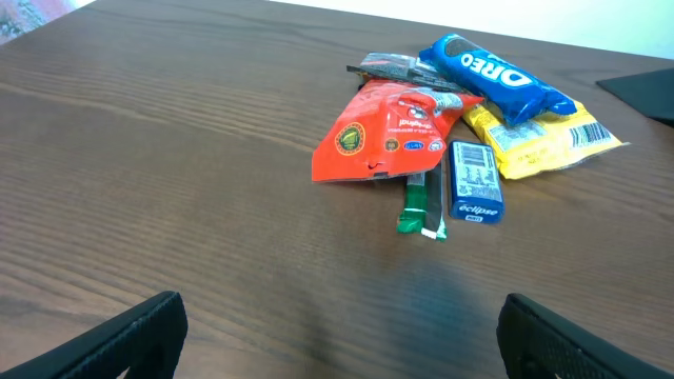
How far must the jaws travel forward to reach the level of the yellow packet near (553,141)? [inches]
Around 8.5 inches to go.
For the next grasp on the yellow packet near (553,141), shift left or shift right?
I'd say right.
